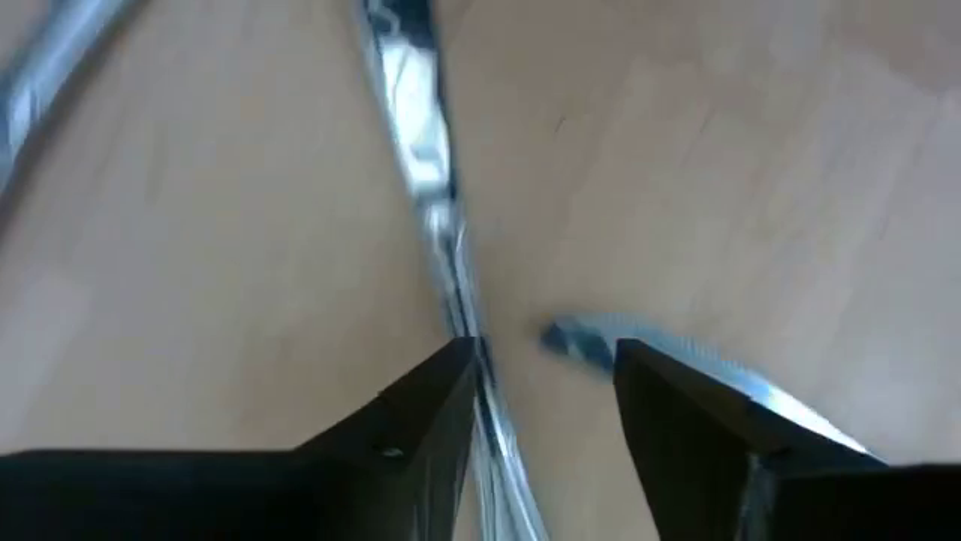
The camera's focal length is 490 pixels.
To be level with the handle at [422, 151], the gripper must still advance 0.036 m.
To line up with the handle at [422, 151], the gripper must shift left.
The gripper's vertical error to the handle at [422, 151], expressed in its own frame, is 0.042 m up.
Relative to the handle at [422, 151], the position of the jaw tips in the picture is lower.
